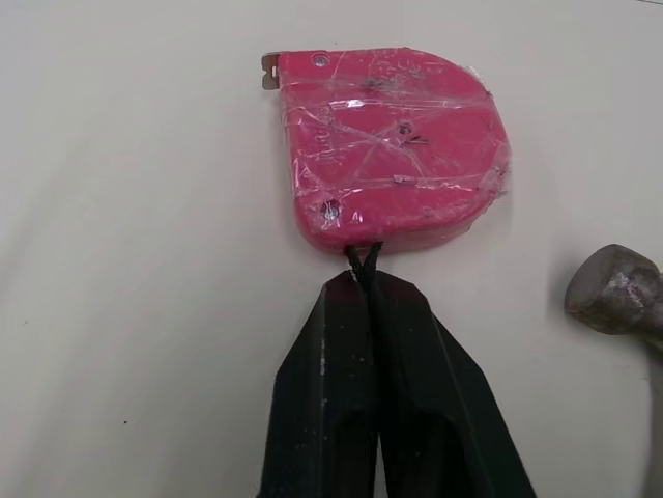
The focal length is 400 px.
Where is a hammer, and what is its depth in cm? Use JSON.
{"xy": [613, 296], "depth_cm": 9.1}
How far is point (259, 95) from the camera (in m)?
0.133
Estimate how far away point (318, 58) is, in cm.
11.4
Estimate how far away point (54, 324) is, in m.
0.099
